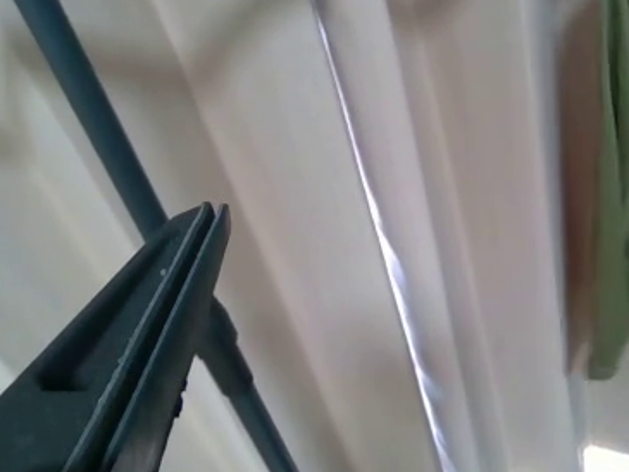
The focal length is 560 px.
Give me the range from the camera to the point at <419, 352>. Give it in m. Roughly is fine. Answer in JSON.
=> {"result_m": 0.67}
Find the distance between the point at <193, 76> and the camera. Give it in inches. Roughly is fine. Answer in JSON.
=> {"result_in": 20}
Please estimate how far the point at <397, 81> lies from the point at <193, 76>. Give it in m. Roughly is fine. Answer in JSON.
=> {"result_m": 0.18}
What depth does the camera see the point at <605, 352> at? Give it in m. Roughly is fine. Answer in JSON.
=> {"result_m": 0.61}
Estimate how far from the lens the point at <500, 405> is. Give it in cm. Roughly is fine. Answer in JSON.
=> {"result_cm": 82}
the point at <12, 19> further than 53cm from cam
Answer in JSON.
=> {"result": false}
